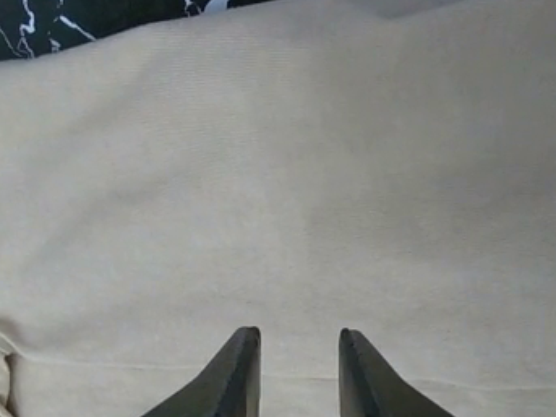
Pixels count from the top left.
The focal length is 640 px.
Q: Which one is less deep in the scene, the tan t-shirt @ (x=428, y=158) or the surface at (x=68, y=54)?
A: The tan t-shirt @ (x=428, y=158) is closest.
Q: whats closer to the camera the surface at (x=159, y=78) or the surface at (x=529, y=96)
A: I'd say the surface at (x=529, y=96).
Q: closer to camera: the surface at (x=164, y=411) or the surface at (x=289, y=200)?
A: The surface at (x=164, y=411) is closer to the camera.
